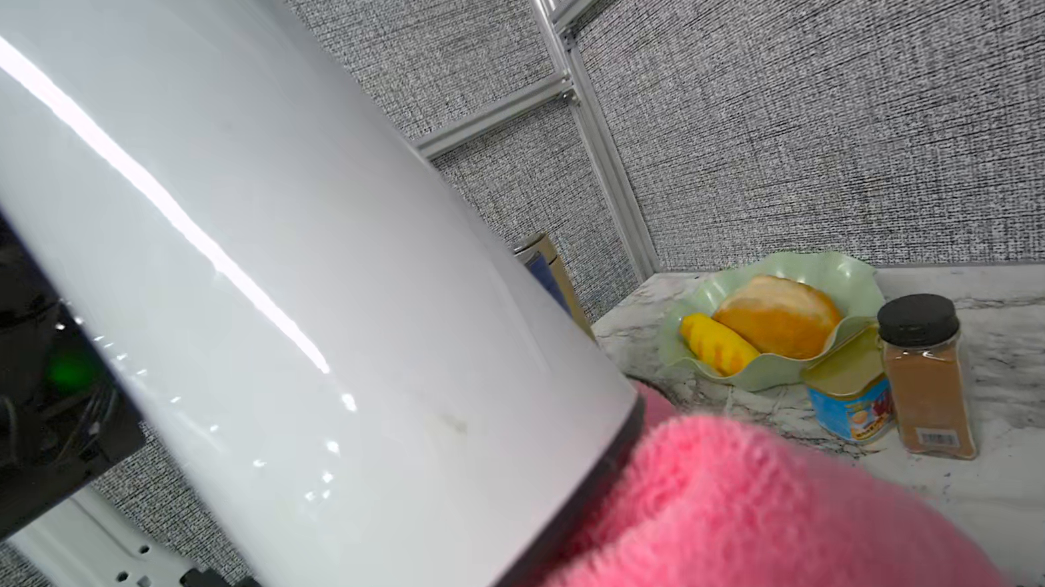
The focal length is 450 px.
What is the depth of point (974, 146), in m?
0.46
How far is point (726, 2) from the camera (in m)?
0.59
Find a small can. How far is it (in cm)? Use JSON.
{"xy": [847, 383], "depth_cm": 36.5}
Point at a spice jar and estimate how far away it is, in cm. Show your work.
Location: (927, 369)
Edge pixels: (913, 294), (940, 454)
Size in the image = sqrt((940 - 913)^2 + (454 - 294)^2) = 162 px
Physical size ≈ 11.3 cm
Depth = focal length * physical size / size in the image = 450 * 11.3 / 162 = 31.4 cm
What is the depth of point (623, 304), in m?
0.88
